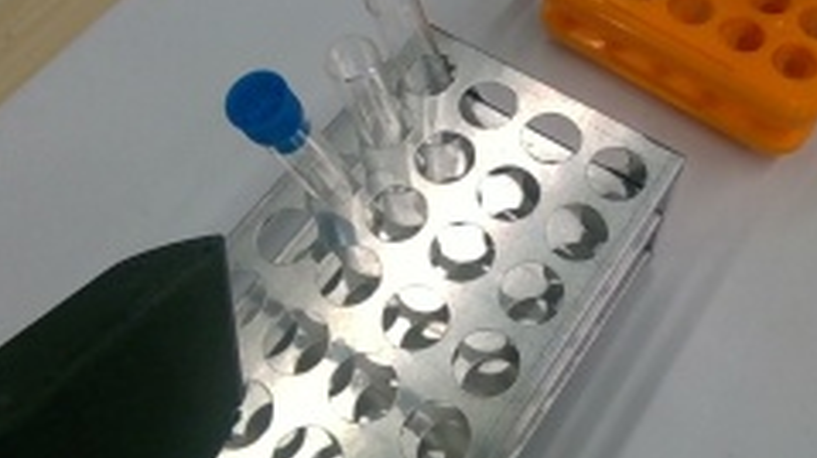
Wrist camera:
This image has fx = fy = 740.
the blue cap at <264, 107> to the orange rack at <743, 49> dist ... 19 centimetres
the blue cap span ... 2 centimetres
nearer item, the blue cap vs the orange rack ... the blue cap
